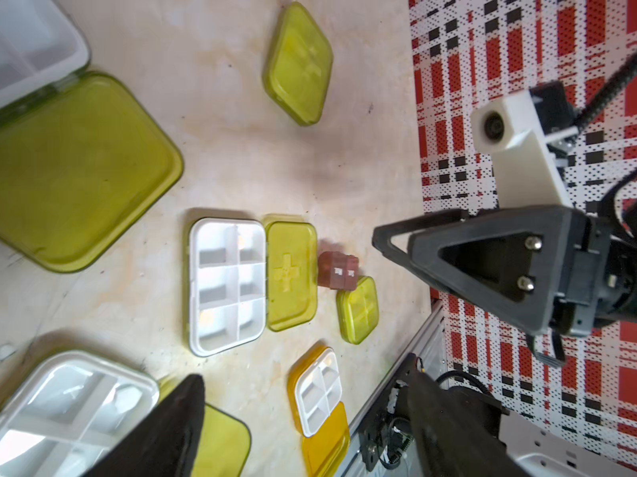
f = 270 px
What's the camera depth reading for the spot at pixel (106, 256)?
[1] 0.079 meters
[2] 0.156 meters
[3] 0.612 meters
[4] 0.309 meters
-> [2]
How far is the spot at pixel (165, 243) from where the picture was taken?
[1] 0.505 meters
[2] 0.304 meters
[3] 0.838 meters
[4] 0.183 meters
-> [4]
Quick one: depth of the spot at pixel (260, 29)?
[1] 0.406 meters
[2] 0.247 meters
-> [2]
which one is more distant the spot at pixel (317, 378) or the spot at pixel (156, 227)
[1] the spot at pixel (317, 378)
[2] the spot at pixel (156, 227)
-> [1]
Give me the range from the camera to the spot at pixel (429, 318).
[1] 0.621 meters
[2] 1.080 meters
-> [1]
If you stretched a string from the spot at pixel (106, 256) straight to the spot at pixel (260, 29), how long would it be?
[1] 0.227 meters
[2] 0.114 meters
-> [1]
